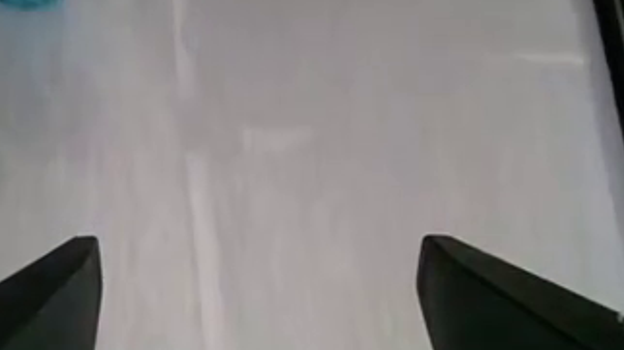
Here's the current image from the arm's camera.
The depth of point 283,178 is 0.433 m.
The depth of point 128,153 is 0.388 m.
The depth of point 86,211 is 0.368 m.
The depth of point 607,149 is 0.572 m.
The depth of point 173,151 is 0.401 m.
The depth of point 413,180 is 0.479 m.
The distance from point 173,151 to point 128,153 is 0.030 m.
